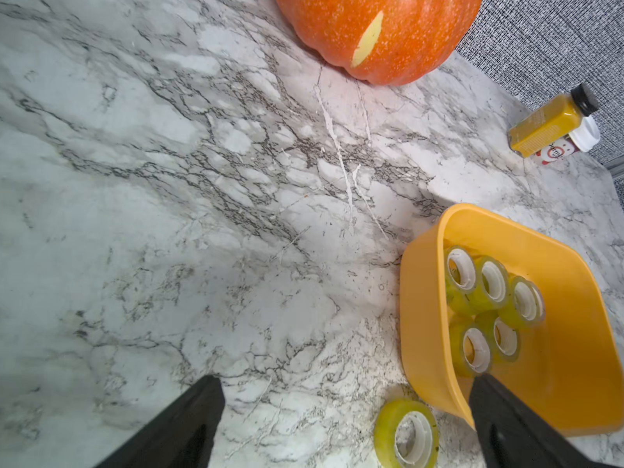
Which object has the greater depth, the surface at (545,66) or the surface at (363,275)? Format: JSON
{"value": "surface at (545,66)"}
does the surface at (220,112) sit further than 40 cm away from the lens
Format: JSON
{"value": false}
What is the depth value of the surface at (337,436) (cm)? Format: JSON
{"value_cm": 17.5}
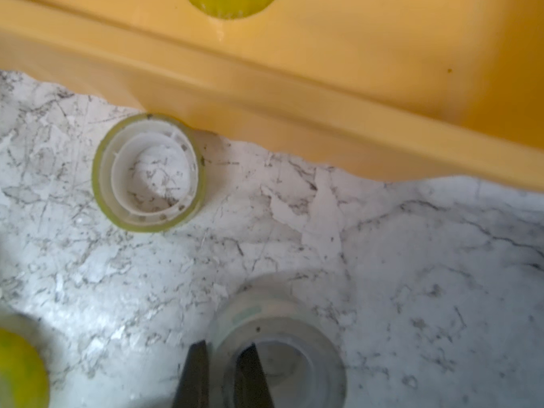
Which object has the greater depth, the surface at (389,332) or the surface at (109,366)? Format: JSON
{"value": "surface at (389,332)"}
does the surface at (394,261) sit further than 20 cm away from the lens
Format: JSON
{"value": false}
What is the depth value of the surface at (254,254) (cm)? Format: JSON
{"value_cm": 11.1}
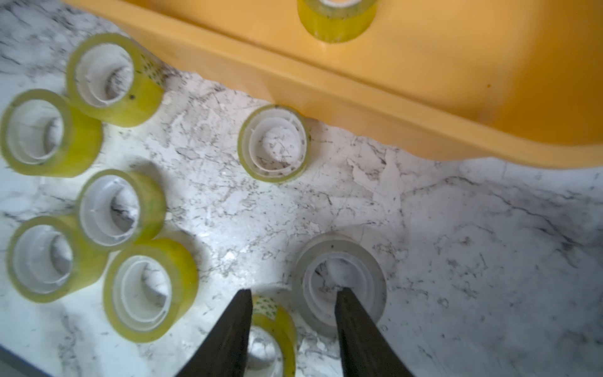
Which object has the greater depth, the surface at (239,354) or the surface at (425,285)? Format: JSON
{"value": "surface at (425,285)"}
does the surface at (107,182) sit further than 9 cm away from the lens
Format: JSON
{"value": true}
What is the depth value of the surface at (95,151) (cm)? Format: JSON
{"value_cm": 13.6}
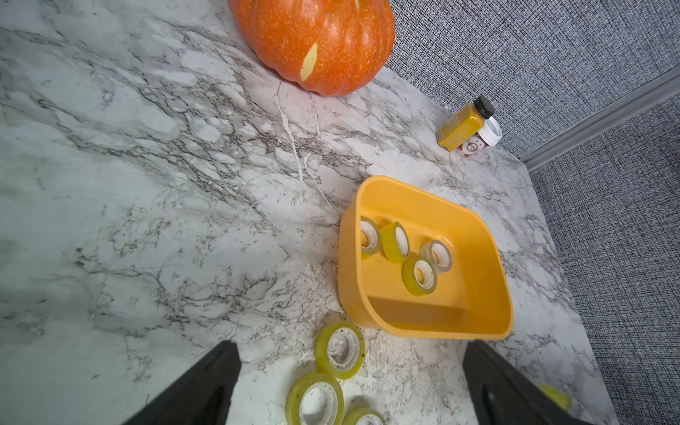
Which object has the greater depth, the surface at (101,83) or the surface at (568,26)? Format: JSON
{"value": "surface at (568,26)"}
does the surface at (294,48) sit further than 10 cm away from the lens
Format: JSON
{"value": true}
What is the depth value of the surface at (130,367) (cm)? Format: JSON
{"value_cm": 16.2}
